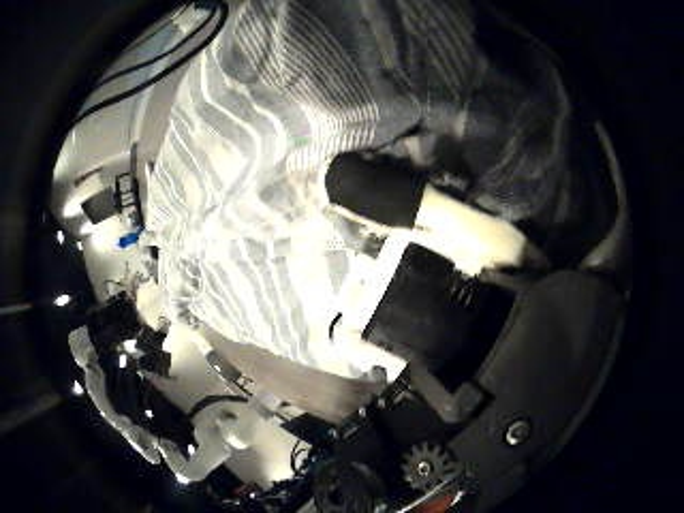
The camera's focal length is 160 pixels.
Looking through the camera, the point at 306,377 is about 0.150 m away.
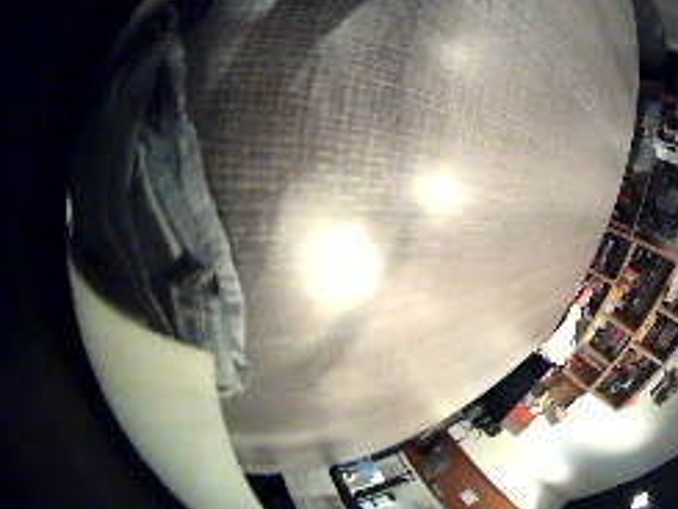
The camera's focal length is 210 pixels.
Looking through the camera, the table at 408,183 is about 0.069 m away.
